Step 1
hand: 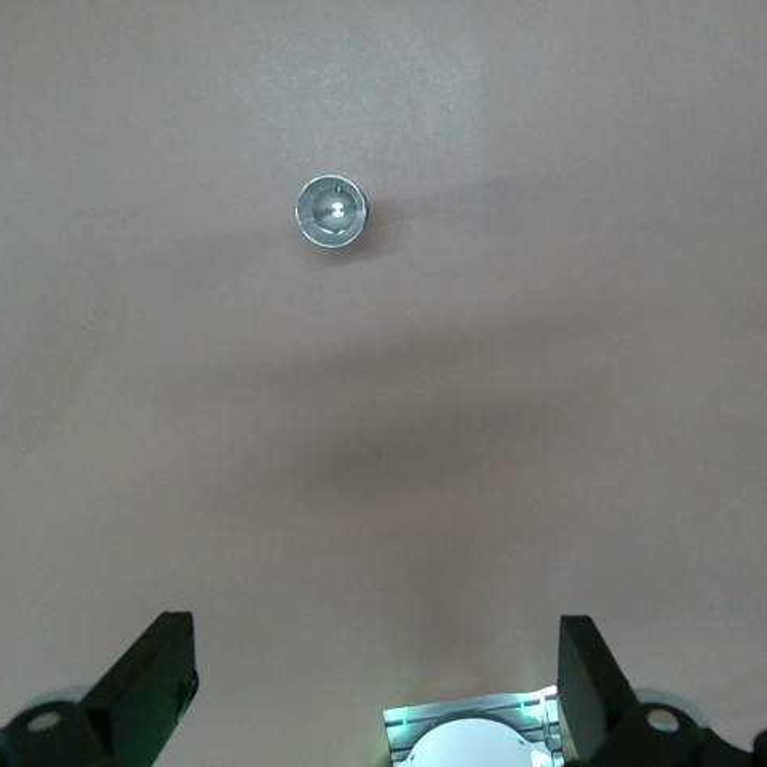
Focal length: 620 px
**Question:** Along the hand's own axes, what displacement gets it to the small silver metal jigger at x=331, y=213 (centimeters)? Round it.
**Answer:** left: 6 cm, up: 18 cm, forward: 35 cm

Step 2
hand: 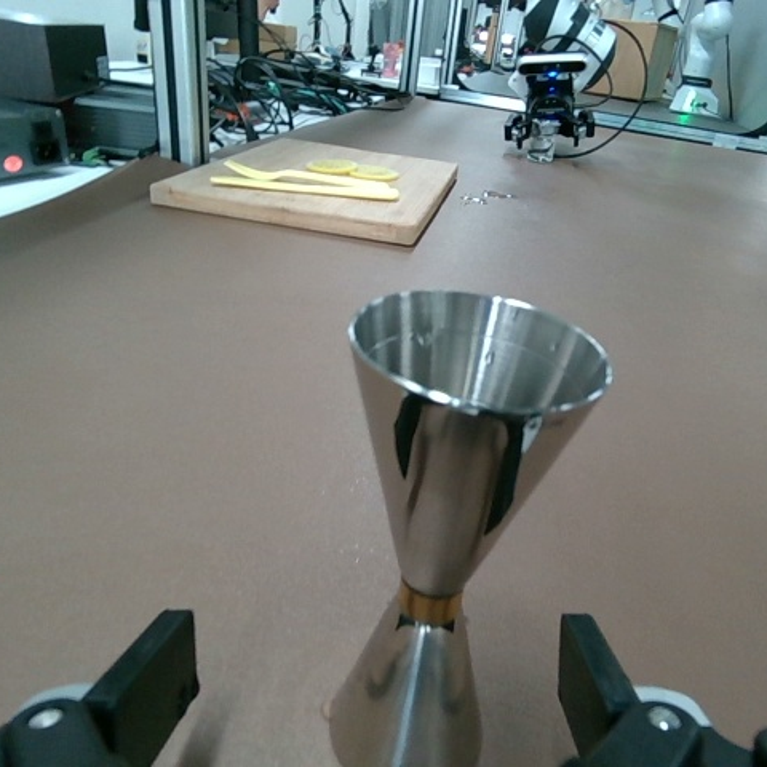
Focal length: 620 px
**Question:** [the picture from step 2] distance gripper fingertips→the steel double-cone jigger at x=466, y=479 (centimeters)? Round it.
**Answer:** 7 cm

